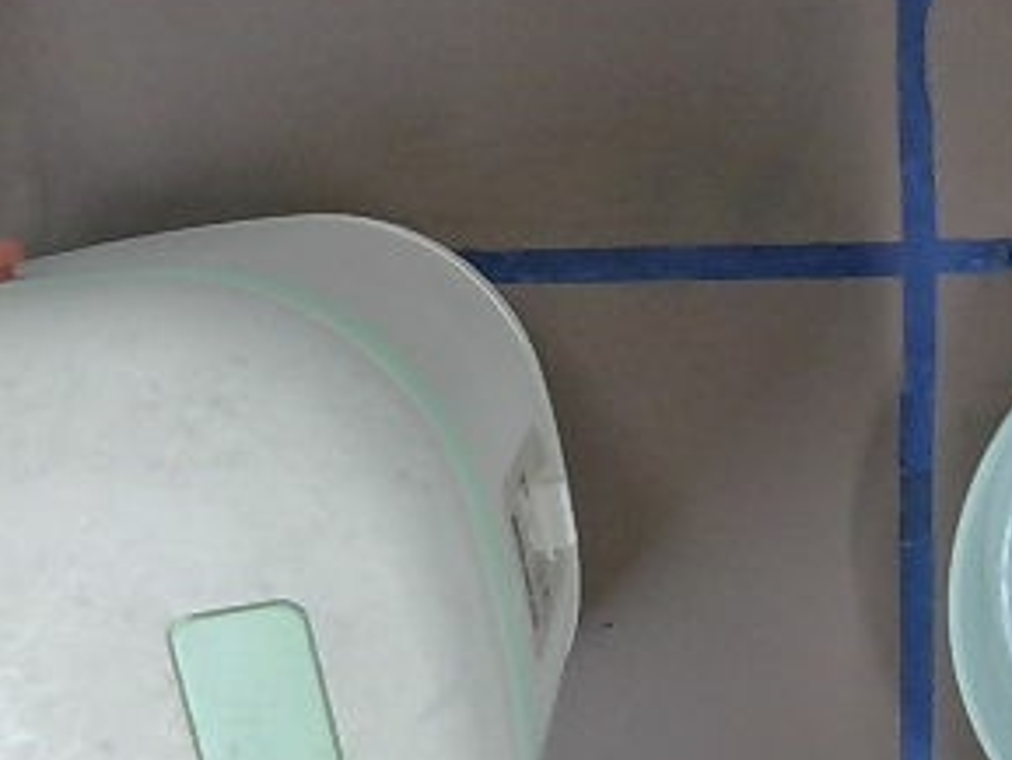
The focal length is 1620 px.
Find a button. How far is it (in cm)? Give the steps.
Pixel: (253, 695)
Endpoints: (193, 737), (326, 704)
Span in pixels = √((326 - 193)² + (737 - 704)²) = 137 px
Physical span ≈ 2.5 cm
Distance from the camera = focal length × physical span / span in pixels = 1620 × 2.5 / 137 = 29.6 cm
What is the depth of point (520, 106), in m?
0.456
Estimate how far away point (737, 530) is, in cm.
48.2
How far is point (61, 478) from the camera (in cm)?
28.9
